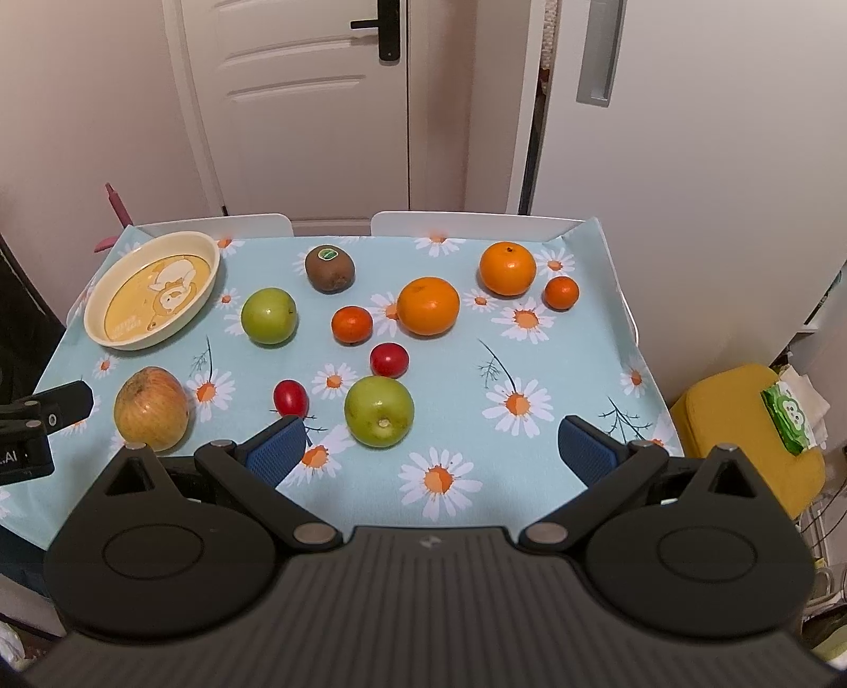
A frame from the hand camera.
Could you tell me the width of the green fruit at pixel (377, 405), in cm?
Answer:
My estimate is 5.1 cm.
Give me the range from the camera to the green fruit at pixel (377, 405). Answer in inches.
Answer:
That's 11.0 in.
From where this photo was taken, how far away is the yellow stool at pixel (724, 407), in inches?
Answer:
26.6 in.
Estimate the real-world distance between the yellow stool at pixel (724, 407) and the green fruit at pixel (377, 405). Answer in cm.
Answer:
I get 80.8 cm.
